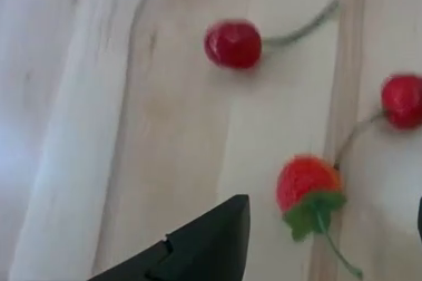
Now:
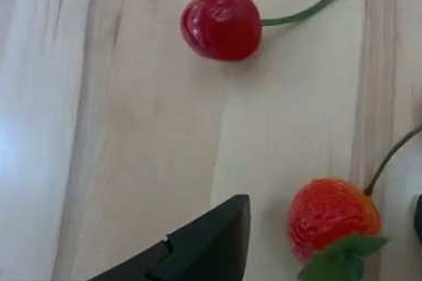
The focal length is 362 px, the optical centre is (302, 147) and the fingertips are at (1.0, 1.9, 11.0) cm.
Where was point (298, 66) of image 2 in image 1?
[288, 75]
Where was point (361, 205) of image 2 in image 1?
[329, 175]
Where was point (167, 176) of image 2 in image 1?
[186, 162]
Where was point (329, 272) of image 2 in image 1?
[304, 221]
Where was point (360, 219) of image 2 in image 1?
[327, 184]
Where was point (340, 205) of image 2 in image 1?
[313, 172]
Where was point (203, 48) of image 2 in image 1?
[219, 61]
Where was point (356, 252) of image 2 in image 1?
[324, 205]
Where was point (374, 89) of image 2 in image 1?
[343, 93]
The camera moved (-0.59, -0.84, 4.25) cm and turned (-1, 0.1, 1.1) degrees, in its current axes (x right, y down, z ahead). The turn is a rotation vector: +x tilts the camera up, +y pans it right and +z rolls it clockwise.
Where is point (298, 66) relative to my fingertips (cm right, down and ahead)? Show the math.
In image 1: (288, 75)
Lens distortion: small
With the camera's turn undone = (288, 75) rotated by (1, -0.1, -1.1) degrees = (286, 69)
Shift in x = 286 - 298 = -12 px
Pixels from centre = 286 - 302 = -16 px
Depth = (focal length * move right - pixels from centre * move ahead) / shift = (362 * (-0.59) - (-16) * 4.25) / (-12) = (-213.58 - (-68)) / (-12) = -145.58 / (-12) = 12.1 cm
Right of the camera = (x - centre x) * depth / focal length = (298 - 302) * 12.1 / 362 = -0.1 cm
Down from the camera = (y - centre y) * depth / focal length = (66 - 147) * 12.1 / 362 = -2.7 cm
Offset = (right, down, depth) - fingertips = (-0.1, -2.7, 12.1) - (1.0, 1.9, 11.0) = (-1.1, -4.6, 1.1) cm
If I closed now, would that point be between the fingertips? no
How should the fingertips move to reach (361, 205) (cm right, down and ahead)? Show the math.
In image 1: (329, 175)
Lens distortion: small
With the camera's turn undone = (329, 175) rotated by (1, -0.1, -1.1) degrees = (329, 168)
Shift in y = 168 - 205 = -37 px
Pixels from centre = 168 - 147 = 21 px
Depth = (focal length * move down - pixels from centre * move ahead) / shift = (362 * (-0.84) - 21 * 4.25) / (-37) = (-304.08 - 89.25) / (-37) = -393.33 / (-37) = 10.6 cm
Right of the camera = (x - centre x) * depth / focal length = (361 - 302) * 10.6 / 362 = 1.7 cm
Down from the camera = (y - centre y) * depth / focal length = (205 - 147) * 10.6 / 362 = 1.7 cm
Offset = (right, down, depth) - fingertips = (1.7, 1.7, 10.6) - (1.0, 1.9, 11.0) = (0.7, -0.2, -0.4) cm
If I closed now, would that point be between the fingertips? yes
